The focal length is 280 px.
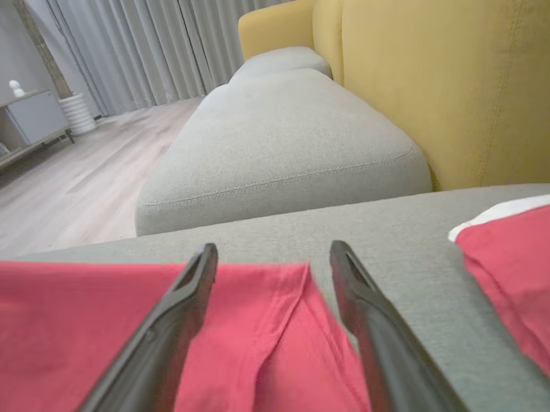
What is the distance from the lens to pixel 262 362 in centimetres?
14.9

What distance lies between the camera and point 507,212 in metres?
0.19

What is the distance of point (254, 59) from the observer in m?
2.13

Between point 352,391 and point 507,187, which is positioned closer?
point 352,391

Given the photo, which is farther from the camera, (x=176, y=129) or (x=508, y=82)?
(x=176, y=129)

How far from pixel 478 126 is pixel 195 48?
340.0 cm

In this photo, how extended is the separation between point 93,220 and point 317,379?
137.5 centimetres

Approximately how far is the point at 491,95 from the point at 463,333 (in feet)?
1.17

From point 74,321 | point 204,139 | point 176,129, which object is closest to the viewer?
point 74,321

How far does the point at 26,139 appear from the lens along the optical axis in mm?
2126

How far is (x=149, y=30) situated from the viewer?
3090 millimetres

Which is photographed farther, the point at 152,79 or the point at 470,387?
the point at 152,79

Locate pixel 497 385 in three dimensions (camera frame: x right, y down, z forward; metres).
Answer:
(0.113, 0.091, 0.134)

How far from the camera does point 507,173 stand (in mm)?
410

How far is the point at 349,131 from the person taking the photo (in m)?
0.54

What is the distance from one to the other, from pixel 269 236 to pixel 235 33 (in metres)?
3.40

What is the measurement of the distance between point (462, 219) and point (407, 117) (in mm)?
425

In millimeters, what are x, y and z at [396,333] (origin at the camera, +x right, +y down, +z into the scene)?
(29, 31, 66)

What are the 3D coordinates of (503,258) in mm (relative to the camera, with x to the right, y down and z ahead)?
(135, 31, 163)

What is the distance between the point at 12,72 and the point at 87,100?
91.6 centimetres

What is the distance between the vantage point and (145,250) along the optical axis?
308 mm

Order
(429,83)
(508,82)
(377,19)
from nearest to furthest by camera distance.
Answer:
(508,82) < (429,83) < (377,19)

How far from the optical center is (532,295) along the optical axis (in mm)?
141
